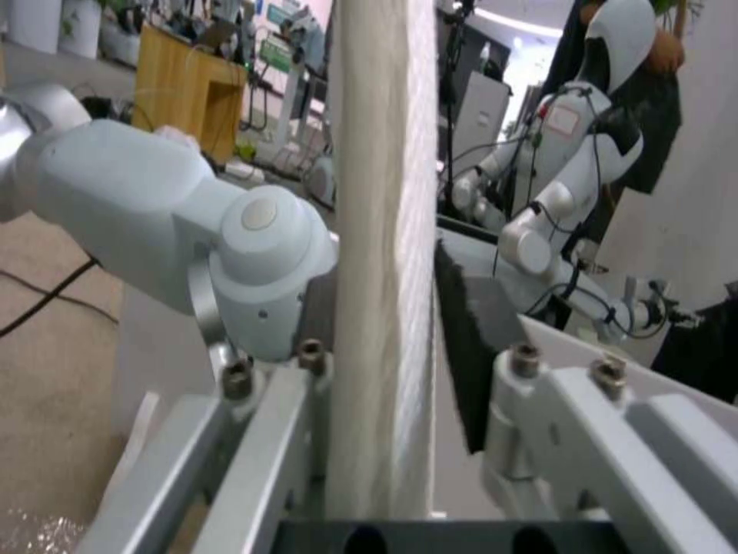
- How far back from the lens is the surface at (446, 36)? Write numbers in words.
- One hundred eighty-five centimetres
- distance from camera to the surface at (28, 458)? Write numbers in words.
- Sixty-four centimetres
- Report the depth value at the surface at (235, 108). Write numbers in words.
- Two hundred thirty-two centimetres
